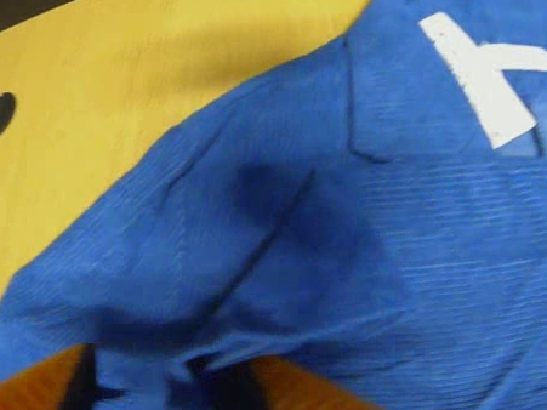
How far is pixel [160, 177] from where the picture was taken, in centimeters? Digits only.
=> 21.7
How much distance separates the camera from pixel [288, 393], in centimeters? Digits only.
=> 11.1
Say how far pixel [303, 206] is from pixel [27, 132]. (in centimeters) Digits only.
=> 25.0
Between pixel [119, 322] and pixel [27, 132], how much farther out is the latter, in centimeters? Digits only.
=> 8.9
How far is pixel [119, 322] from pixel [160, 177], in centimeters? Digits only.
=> 9.7
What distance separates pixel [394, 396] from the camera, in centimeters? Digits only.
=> 15.6
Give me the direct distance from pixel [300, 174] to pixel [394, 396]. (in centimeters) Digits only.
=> 13.5
